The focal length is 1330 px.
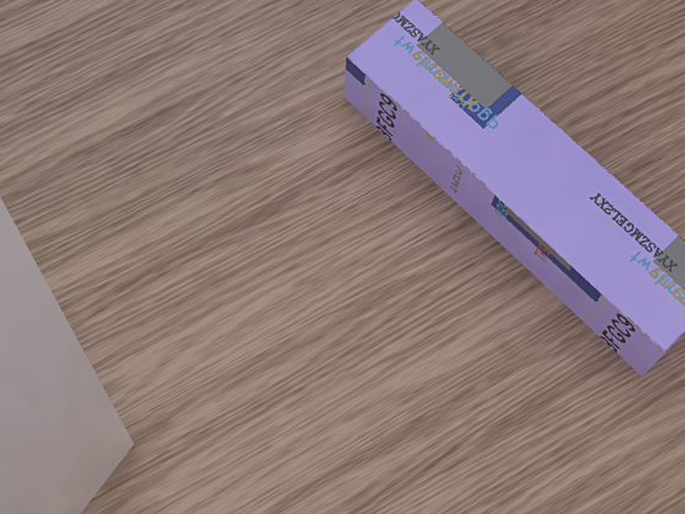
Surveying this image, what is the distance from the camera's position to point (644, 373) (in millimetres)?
620

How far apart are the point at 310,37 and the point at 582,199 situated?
16.9cm

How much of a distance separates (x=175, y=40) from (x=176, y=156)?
0.064 m

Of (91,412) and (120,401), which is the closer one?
(91,412)

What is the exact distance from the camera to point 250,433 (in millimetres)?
610

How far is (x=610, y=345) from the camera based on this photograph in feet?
2.061

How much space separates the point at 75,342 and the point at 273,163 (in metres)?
0.228

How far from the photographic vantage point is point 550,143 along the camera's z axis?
618mm

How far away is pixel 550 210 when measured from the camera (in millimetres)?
606

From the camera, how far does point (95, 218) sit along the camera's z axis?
643mm

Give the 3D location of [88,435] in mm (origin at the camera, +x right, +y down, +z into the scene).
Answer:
(-101, 71, 530)

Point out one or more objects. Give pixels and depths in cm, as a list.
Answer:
- box (531,186): 61.0 cm

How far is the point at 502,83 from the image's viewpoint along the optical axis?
62.8 cm

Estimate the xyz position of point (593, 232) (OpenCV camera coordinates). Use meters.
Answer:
(0.114, -0.011, 0.603)

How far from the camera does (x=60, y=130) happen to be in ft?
2.159

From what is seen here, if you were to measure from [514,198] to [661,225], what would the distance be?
68 millimetres
